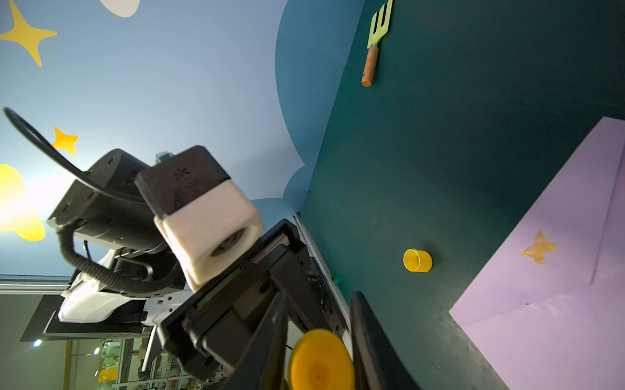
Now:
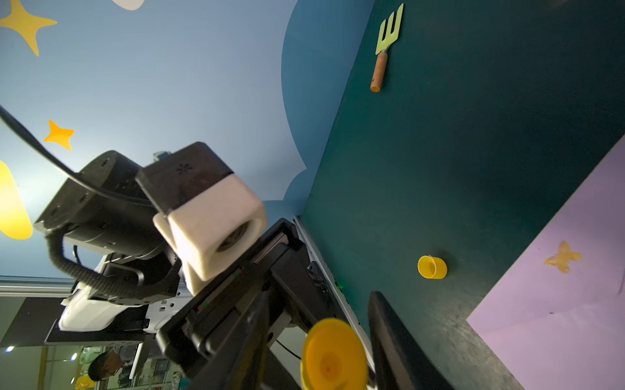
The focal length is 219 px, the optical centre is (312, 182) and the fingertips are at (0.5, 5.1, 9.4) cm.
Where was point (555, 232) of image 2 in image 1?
[532, 223]
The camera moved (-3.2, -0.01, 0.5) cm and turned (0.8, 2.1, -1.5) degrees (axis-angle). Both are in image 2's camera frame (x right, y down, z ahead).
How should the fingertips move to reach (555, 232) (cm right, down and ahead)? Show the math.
In image 1: (532, 223)
Lens distortion: small
With the camera's turn undone = (532, 223) rotated by (-0.8, -2.1, 1.5) degrees = (516, 230)
Shift in x = 516 - 555 = -39 px
Pixels from centre = 516 - 312 = 204 px
Depth = (focal length * move right - pixels from centre * move ahead) / shift = (219 * (-3.2) - 204 * 0.5) / (-39) = (-700.8 - 102) / (-39) = -802.8 / (-39) = 20.6 cm
Right of the camera ≈ 23.0 cm
Down from the camera ≈ 4.5 cm
From the fingertips = (right, down, depth) - fingertips = (23.0, 4.5, 20.6) - (0.5, 5.1, 9.4) = (22.5, -0.6, 11.2) cm
Between the fingers? no
